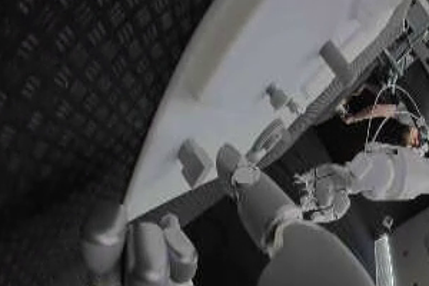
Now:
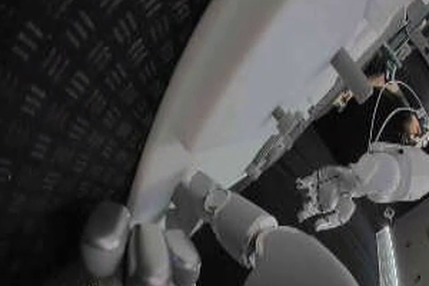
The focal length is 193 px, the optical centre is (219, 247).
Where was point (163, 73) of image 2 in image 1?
[182, 40]
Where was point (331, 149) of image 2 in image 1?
[329, 151]
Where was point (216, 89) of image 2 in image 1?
[220, 53]
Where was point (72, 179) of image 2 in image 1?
[106, 106]
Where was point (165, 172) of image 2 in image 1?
[175, 125]
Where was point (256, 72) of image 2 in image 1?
[250, 44]
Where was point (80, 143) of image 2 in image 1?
[118, 78]
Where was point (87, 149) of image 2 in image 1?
[122, 84]
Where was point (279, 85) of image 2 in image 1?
[271, 62]
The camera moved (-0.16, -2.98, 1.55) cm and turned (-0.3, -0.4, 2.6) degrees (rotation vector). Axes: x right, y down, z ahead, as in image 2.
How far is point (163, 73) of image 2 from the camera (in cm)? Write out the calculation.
In image 1: (182, 40)
Lens distortion: too large to triangulate
Depth ≈ 5.4 cm
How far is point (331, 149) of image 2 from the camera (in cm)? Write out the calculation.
In image 1: (329, 151)
Lens distortion: too large to triangulate
Depth ≈ 214.3 cm
